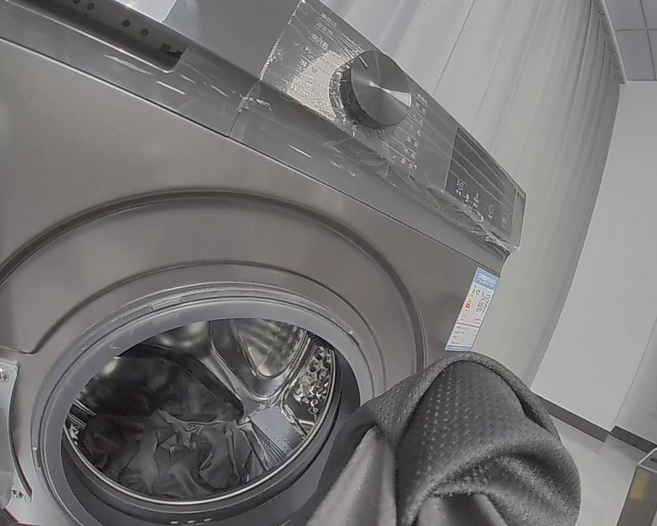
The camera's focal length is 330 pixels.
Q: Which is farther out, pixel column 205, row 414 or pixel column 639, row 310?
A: pixel column 639, row 310
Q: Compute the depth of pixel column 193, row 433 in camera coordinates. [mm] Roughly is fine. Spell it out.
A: five hundred forty-one millimetres
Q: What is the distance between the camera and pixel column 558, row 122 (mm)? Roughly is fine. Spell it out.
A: one thousand three hundred eighty-six millimetres
